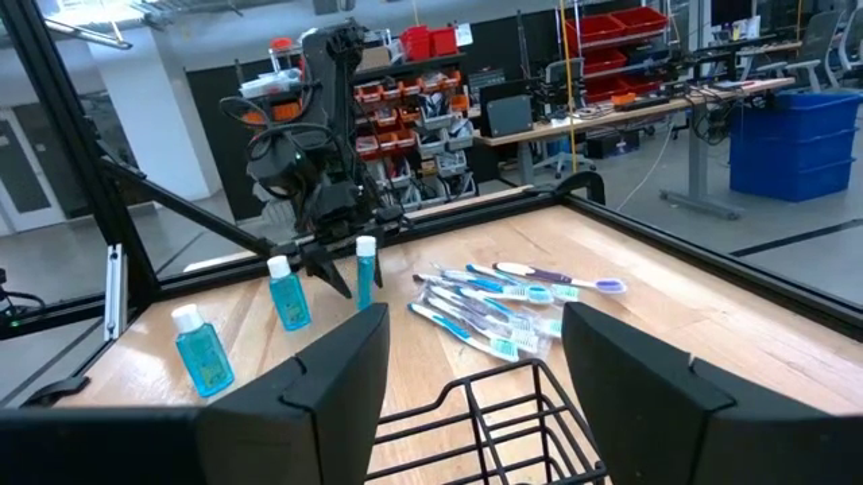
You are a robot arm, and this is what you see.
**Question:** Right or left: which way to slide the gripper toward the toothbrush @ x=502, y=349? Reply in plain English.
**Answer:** To grasp the toothbrush @ x=502, y=349, the jaws have to slide right.

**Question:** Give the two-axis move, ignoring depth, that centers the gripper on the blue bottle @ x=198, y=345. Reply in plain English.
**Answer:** Before approaching the blue bottle @ x=198, y=345, the arm must first move 23.8 cm to the left and 18.2 cm down.

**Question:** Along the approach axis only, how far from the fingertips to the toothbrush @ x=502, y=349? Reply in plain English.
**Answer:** The remaining forward travel before the fingers are even with the toothbrush @ x=502, y=349 is 24.3 cm.

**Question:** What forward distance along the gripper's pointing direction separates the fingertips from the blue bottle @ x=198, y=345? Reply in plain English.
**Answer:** In the pointing direction, the distance still to close between the jaws and the blue bottle @ x=198, y=345 is 26.0 cm.

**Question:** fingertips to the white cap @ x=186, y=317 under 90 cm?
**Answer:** Yes.

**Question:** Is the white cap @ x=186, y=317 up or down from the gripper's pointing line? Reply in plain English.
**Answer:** In gripper coordinates, pointing straight at the white cap @ x=186, y=317 requires the gripper to move down.

